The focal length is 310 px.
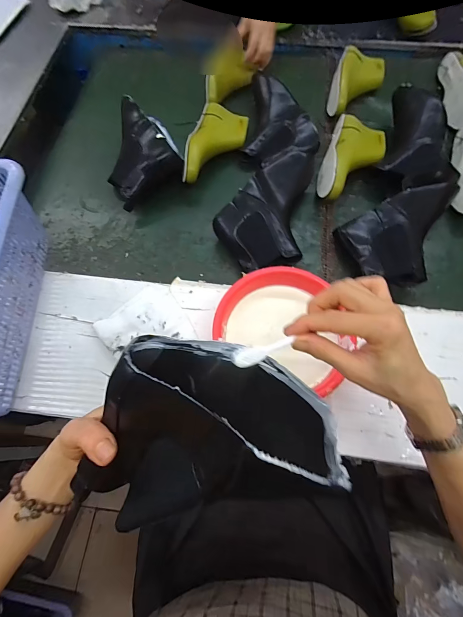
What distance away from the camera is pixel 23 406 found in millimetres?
468

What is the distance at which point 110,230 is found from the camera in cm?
62.5

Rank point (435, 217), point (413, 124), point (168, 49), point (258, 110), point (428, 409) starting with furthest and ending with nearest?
point (168, 49), point (258, 110), point (413, 124), point (435, 217), point (428, 409)

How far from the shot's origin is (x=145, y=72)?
83.8 cm

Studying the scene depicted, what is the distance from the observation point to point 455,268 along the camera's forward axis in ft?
1.851

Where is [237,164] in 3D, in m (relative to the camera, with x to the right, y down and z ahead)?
(0.013, -0.316, 0.669)

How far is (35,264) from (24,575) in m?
1.040

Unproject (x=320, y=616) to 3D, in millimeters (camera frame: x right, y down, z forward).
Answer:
(73, 253, 250)

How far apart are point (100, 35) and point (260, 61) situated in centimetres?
48.1

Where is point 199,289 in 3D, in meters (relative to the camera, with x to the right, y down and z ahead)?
(-0.056, -0.032, 0.525)

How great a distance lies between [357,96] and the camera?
740mm

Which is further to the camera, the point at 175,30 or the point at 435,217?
the point at 175,30

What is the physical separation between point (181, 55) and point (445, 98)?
686 mm

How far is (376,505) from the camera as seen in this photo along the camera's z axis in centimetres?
46.9

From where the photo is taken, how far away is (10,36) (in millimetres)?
825

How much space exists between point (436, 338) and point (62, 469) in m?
0.539

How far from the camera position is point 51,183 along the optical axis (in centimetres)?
70.0

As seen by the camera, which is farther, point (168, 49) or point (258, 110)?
point (168, 49)

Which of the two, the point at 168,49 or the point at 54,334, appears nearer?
the point at 54,334

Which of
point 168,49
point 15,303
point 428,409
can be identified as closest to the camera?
point 428,409

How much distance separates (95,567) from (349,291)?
1202mm

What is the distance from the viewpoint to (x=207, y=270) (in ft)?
1.902

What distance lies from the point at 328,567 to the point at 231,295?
37.4 cm
